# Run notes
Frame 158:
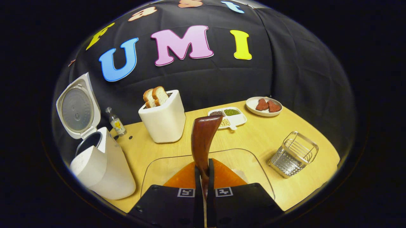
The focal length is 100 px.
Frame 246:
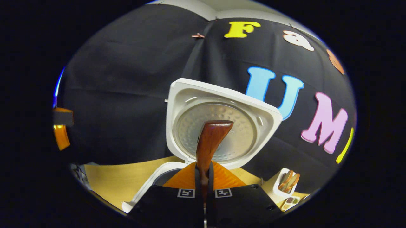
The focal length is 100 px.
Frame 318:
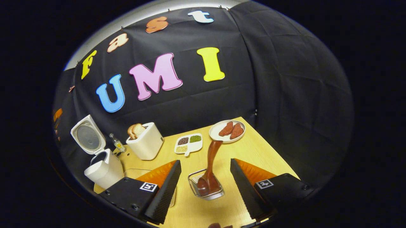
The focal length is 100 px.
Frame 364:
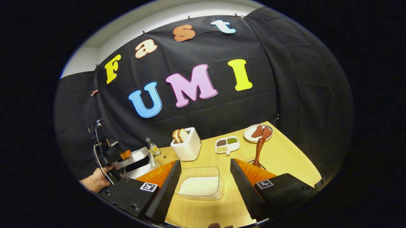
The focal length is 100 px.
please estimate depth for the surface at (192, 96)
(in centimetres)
79.5
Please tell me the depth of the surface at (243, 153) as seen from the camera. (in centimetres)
50.6
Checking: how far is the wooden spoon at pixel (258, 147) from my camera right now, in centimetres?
30.5
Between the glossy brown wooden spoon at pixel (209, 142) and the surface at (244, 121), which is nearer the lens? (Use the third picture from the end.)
glossy brown wooden spoon at pixel (209, 142)
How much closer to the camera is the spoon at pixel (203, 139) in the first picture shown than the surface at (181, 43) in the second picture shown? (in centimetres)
47.9
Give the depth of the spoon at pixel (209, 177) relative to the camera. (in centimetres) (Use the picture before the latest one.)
21.6
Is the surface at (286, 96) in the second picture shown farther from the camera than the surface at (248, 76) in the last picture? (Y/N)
N
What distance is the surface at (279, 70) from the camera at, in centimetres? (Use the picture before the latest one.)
51.7
